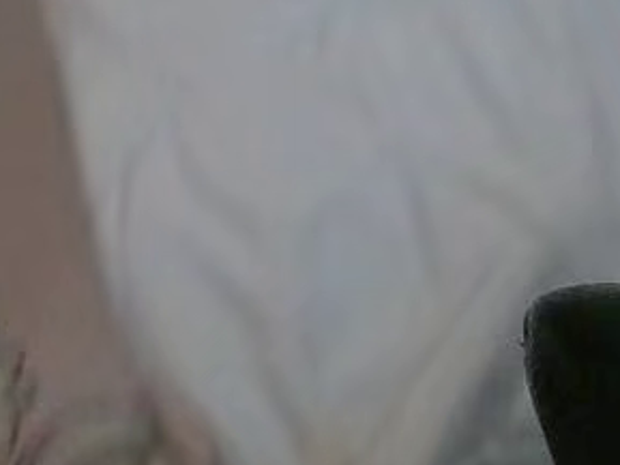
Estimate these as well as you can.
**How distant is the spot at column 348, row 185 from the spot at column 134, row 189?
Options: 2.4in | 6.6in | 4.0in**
2.4in

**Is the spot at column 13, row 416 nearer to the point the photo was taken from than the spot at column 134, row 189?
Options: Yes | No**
Yes

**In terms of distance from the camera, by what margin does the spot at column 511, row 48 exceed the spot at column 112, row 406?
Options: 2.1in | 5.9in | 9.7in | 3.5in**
2.1in

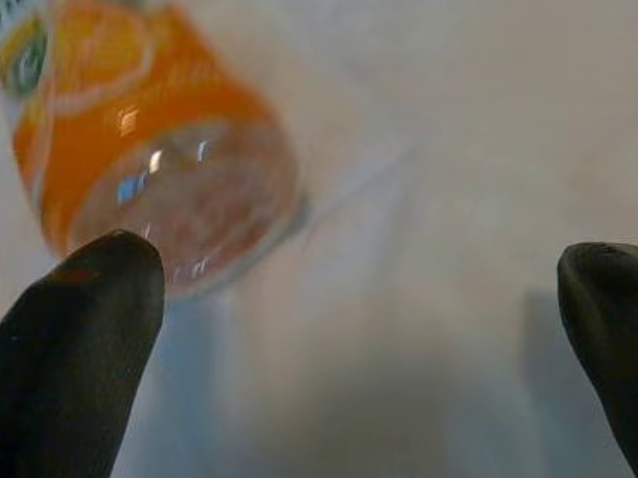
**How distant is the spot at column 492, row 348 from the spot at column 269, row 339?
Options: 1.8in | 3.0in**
1.8in

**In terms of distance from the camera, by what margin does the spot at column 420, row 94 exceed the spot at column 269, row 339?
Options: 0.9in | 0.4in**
0.9in

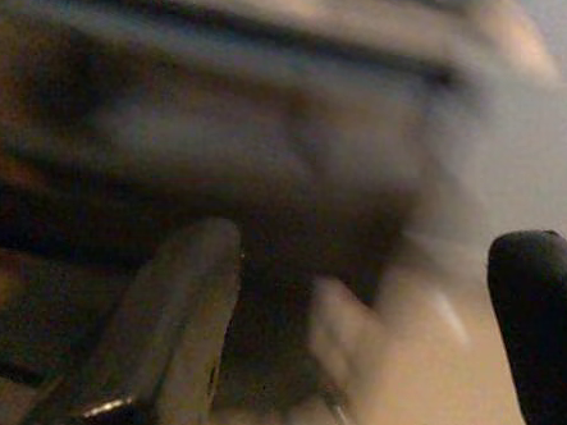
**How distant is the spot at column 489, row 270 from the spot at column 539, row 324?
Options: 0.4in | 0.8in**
0.8in

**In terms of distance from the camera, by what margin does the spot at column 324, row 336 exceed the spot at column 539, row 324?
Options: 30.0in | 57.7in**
30.0in

